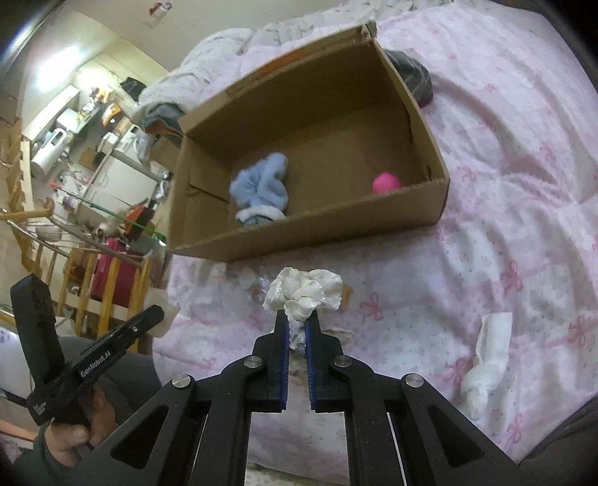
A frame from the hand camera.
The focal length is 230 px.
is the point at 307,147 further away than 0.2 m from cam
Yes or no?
yes
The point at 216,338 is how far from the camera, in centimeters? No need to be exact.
about 27 cm
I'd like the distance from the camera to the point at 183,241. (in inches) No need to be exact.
about 10 in
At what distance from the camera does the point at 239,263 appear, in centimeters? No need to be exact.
about 29 cm
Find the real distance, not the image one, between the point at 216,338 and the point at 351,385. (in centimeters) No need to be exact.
about 25 cm
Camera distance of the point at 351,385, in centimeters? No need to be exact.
about 6 cm
